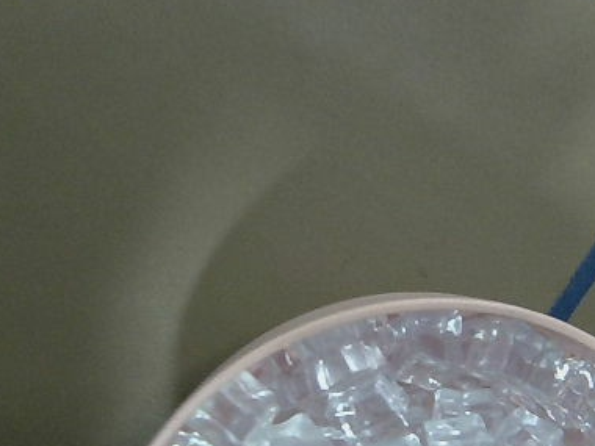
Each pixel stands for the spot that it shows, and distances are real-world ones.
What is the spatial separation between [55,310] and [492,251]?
183 millimetres

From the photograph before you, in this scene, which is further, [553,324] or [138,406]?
[138,406]

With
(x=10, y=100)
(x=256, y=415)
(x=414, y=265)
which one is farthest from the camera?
(x=414, y=265)

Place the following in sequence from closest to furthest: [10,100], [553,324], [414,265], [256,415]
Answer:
1. [553,324]
2. [256,415]
3. [10,100]
4. [414,265]

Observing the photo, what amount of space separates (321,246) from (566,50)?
12.9cm

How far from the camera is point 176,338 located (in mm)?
303

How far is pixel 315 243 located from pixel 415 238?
4.3 centimetres

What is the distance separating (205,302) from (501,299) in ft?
0.42

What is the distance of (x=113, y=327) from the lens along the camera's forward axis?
11.84 inches

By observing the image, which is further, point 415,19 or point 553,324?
point 415,19

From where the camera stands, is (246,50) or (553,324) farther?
(246,50)

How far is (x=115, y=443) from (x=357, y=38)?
196mm

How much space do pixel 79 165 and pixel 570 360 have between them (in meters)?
0.20

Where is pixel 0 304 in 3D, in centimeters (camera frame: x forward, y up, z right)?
(29.6, -3.3, -11.8)

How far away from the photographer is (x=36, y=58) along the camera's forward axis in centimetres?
28.3

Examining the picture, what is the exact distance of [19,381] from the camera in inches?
11.87

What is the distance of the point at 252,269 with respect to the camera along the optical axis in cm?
30.1

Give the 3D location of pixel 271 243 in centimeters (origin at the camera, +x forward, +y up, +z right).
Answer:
(30.0, -0.8, -1.1)

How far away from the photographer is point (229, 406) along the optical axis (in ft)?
0.82

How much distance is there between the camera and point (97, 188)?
0.29m

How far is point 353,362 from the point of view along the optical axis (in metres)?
0.24

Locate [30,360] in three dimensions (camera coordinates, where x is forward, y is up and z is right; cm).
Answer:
(30.1, -5.6, -10.9)

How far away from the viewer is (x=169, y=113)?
0.949ft
